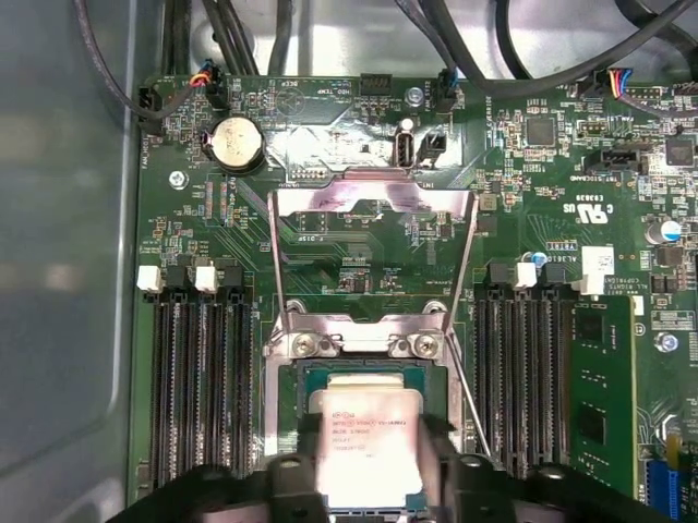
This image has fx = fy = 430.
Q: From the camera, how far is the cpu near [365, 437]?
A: 15.9 cm
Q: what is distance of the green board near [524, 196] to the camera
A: 17.5 cm
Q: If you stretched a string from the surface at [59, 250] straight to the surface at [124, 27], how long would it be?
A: 9.4 cm
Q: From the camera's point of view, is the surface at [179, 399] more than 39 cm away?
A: no
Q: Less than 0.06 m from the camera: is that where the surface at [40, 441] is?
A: no
